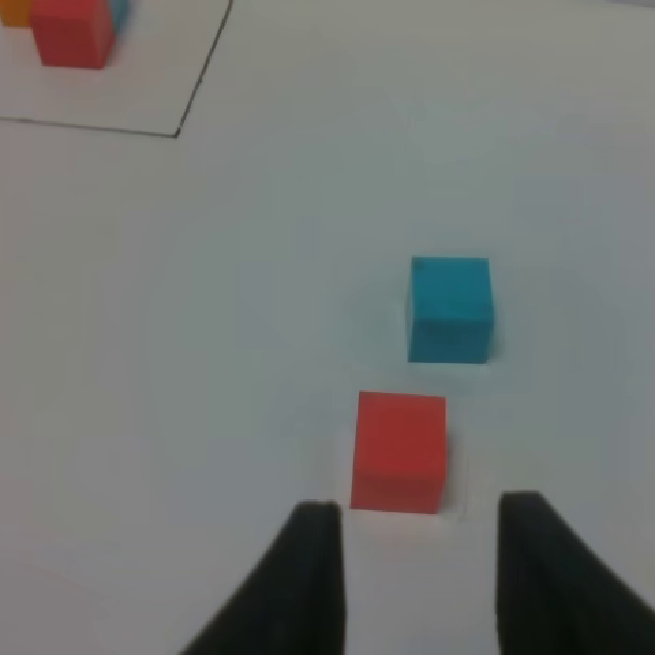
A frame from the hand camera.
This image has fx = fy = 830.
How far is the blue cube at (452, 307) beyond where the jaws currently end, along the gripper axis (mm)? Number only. 282
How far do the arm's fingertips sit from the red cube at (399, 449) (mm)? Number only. 243
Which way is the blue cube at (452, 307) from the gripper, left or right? right
